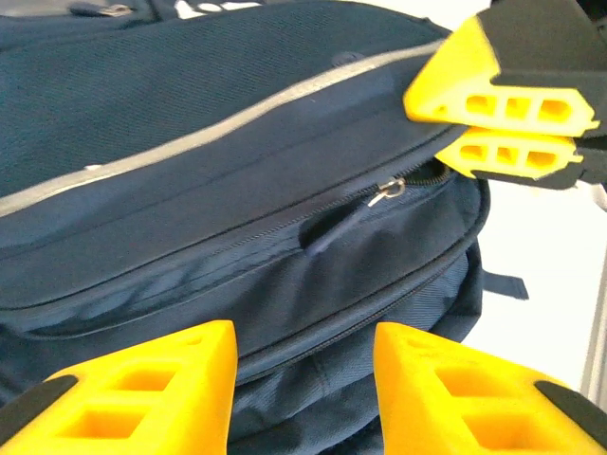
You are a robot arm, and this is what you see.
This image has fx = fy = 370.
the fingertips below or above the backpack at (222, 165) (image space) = below
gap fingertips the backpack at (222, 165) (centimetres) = 8.5
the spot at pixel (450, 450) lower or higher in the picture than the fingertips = lower
